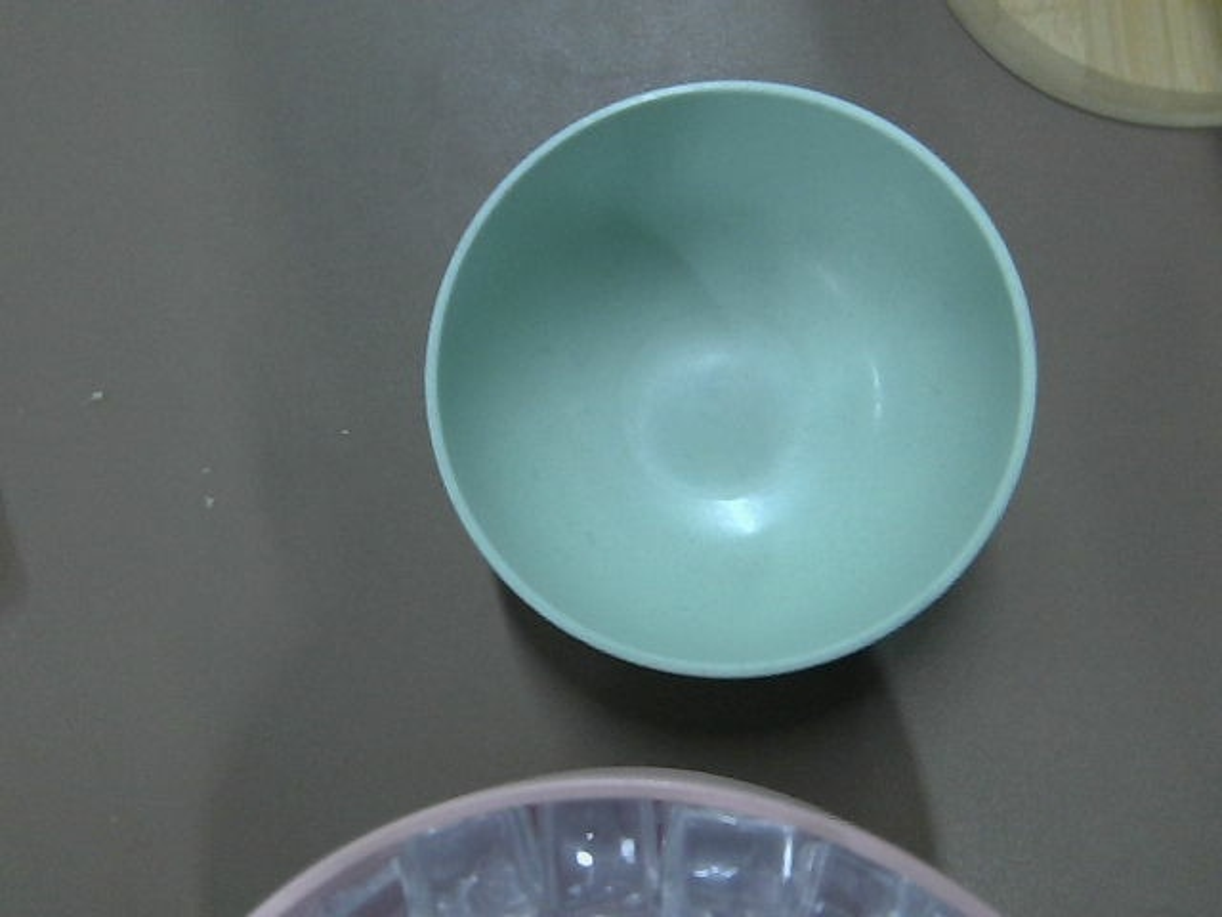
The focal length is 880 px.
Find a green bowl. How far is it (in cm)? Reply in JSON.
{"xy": [726, 373], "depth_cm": 24.9}
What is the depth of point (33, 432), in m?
0.273
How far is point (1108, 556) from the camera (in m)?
0.239
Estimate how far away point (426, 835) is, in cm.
15.6
